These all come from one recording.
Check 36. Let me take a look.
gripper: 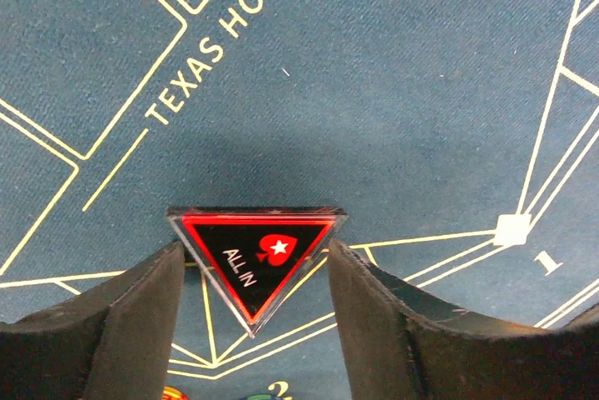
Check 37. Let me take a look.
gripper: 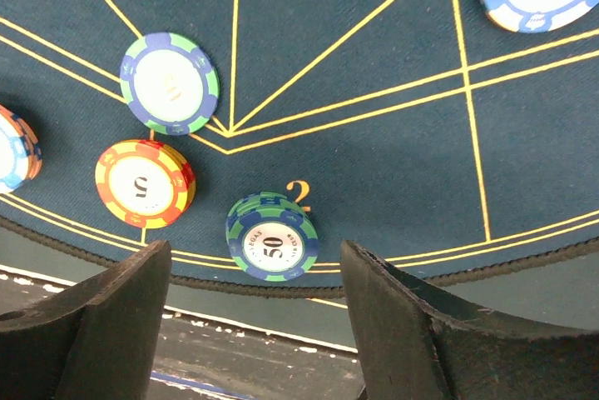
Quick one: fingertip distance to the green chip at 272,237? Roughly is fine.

I estimate 18 mm.

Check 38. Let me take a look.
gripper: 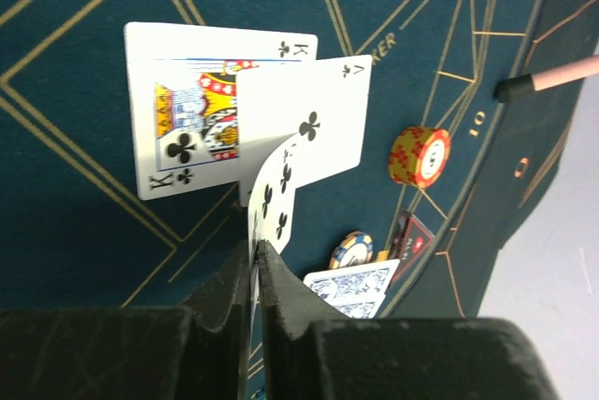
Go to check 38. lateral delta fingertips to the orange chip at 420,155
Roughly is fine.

Close to 104 mm to the right.

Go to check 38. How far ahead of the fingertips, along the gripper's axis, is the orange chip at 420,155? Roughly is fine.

94 mm in the pointing direction.

